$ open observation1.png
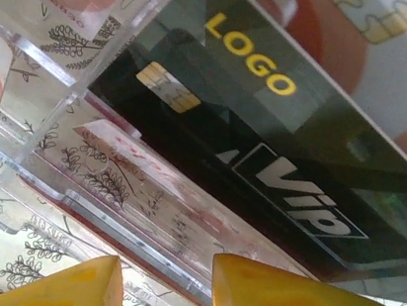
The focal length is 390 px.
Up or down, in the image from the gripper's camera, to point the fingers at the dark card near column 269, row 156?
up
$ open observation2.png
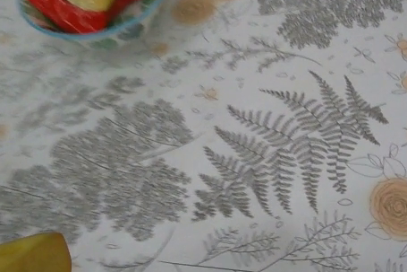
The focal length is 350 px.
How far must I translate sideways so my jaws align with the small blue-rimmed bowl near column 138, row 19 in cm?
left 7.5
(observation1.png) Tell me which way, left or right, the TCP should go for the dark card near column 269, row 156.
right
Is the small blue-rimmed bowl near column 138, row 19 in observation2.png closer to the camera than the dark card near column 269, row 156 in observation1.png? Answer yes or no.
no
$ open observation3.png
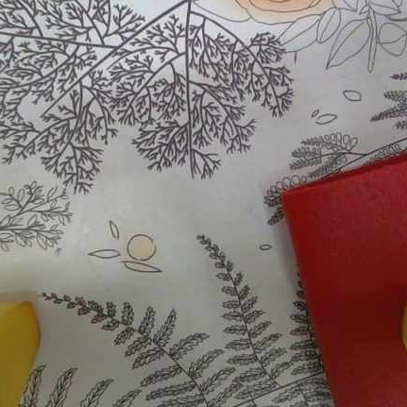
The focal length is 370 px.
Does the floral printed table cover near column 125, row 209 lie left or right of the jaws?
left
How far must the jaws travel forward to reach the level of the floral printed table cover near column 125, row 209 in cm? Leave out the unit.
1.5
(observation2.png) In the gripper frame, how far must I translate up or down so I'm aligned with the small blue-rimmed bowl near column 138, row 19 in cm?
up 2.6
